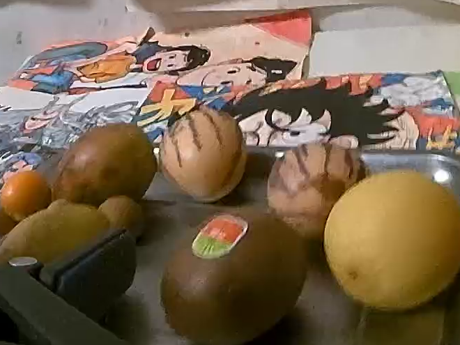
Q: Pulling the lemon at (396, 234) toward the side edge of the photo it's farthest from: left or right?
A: Left.
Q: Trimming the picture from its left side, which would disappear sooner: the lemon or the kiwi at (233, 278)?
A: The kiwi.
